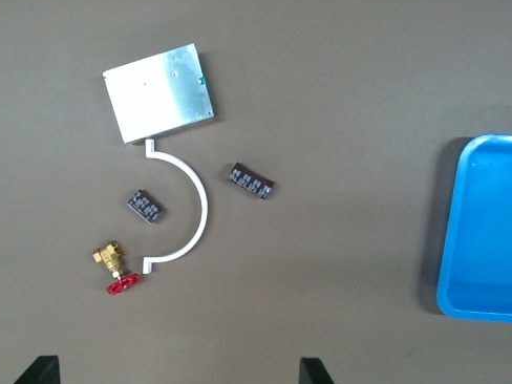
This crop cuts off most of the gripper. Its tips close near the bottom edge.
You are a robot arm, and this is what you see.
Q: Before approaching the white curved strip at column 151, row 153, how far must I move horizontally and vertically to be lined up? A rough figure will do.
A: left 7 centimeters, then up 13 centimeters
Q: How much approach distance remains between the fingertips and the white curved strip at column 151, row 153? A rough figure will do.
A: 42 centimeters
